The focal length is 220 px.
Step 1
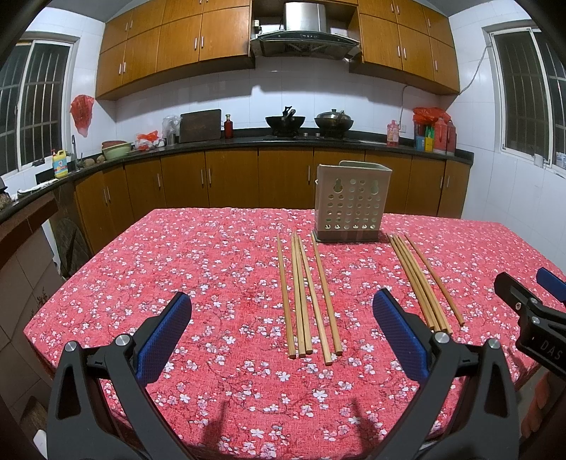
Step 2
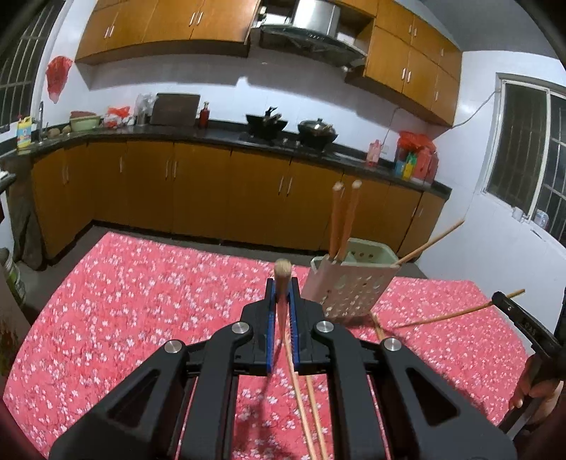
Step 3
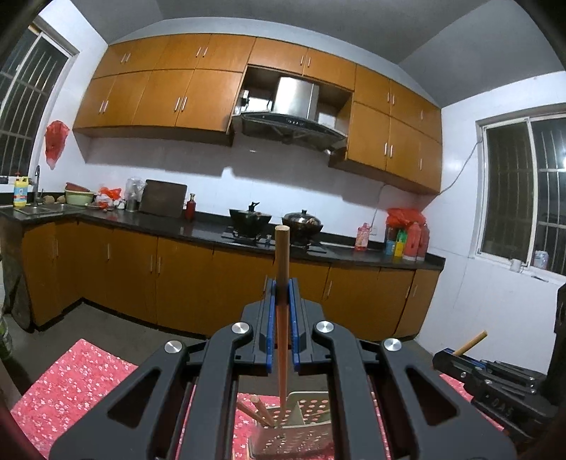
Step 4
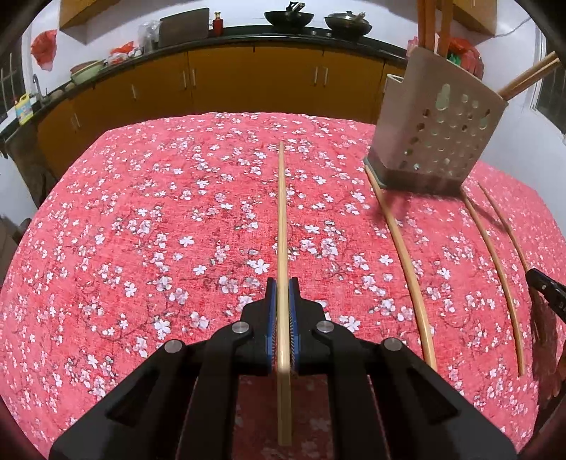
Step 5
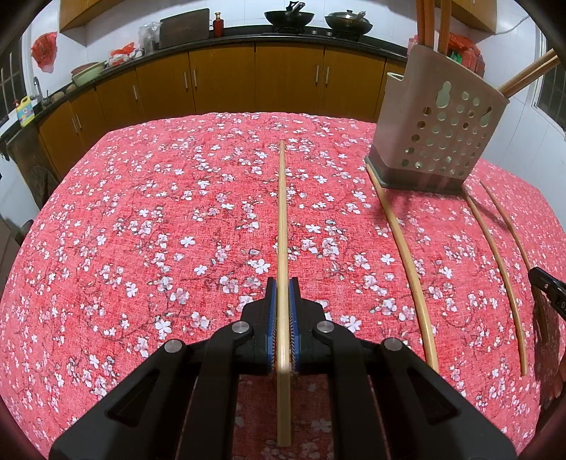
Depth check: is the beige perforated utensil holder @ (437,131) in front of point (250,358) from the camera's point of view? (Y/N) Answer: N
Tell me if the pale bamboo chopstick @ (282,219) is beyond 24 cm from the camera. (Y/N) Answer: N
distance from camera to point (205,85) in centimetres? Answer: 100.8 cm
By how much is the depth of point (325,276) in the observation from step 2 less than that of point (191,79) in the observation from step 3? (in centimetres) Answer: 100.2 cm
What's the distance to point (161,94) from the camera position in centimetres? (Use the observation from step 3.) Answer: 126.2 cm
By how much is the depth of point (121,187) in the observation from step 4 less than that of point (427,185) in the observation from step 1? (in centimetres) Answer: 131.2 cm
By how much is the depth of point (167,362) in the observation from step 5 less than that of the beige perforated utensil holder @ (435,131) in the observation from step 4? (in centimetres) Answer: 9.1 cm
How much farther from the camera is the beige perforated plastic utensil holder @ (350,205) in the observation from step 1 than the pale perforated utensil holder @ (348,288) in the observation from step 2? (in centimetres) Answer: 6.9 cm
